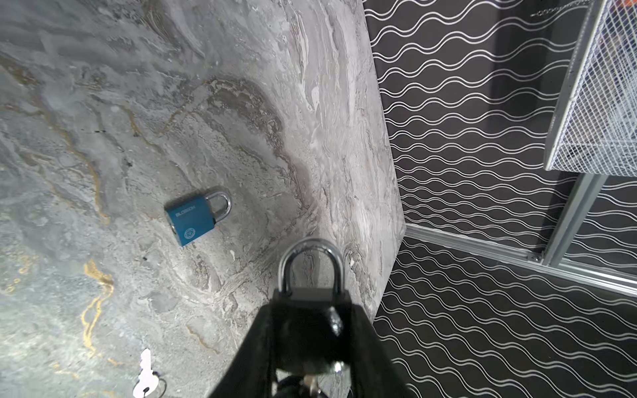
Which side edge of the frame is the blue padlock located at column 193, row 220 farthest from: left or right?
right
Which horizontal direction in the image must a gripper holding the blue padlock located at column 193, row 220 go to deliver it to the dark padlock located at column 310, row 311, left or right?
right
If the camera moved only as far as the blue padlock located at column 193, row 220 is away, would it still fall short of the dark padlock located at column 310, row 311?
no
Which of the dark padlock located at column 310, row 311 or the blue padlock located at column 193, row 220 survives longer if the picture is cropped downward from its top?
the dark padlock
